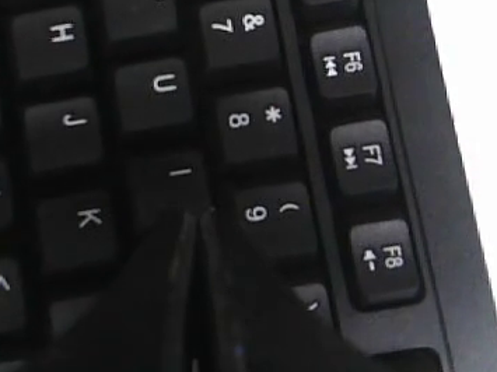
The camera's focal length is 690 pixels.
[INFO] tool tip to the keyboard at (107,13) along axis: 3 centimetres
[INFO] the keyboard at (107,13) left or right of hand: Left
